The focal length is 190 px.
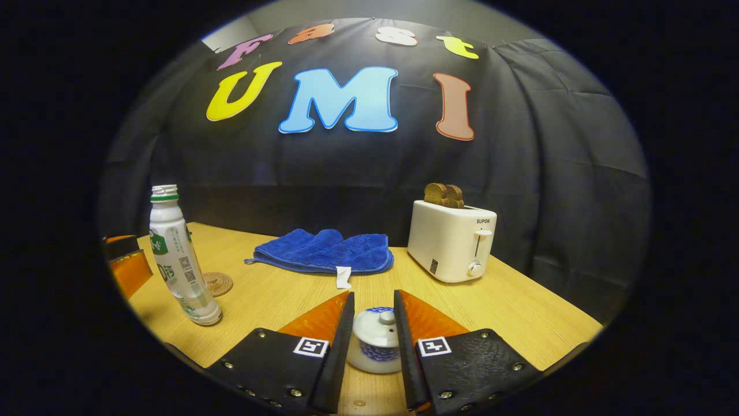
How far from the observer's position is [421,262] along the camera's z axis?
0.389 m

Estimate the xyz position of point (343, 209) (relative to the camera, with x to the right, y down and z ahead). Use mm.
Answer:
(-78, -11, 516)

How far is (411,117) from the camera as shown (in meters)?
0.475

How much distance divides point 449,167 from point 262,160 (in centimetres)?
57.4

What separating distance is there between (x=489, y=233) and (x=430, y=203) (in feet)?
0.506

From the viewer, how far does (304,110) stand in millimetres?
454

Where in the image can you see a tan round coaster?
(217, 283)

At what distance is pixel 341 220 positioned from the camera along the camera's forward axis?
20.59 inches

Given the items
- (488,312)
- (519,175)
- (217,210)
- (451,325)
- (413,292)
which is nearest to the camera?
(451,325)

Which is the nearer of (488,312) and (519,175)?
(488,312)

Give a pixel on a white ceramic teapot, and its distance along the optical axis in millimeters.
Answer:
[375, 344], 87 millimeters

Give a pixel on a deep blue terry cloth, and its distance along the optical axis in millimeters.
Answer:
[323,251], 357 millimeters

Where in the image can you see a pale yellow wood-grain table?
(519,312)

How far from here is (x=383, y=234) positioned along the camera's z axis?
19.25 inches

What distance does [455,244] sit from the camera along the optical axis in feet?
0.970

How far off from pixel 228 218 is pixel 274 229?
0.200 m

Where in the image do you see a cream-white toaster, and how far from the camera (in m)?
(450, 240), 0.302 m

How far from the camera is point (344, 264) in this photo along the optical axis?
1.135ft

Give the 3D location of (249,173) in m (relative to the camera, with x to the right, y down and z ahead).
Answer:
(-0.385, -0.143, 0.475)

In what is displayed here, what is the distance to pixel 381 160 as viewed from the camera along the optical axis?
494 millimetres

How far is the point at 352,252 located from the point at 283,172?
1.092 feet

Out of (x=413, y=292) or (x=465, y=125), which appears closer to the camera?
(x=413, y=292)
